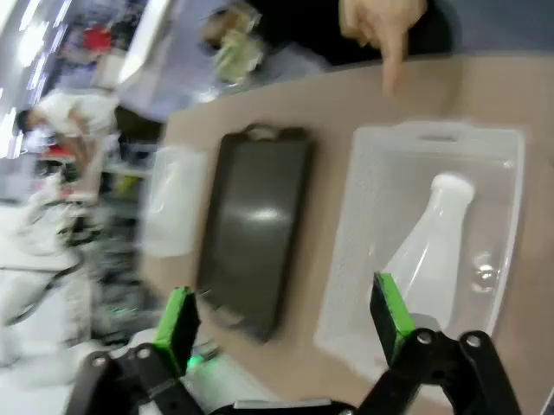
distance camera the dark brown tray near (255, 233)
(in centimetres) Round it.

61 cm

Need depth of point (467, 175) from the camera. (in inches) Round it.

13 in

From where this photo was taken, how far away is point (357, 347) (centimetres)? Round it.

39 cm

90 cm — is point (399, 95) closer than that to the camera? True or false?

True

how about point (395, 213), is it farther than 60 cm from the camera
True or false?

False

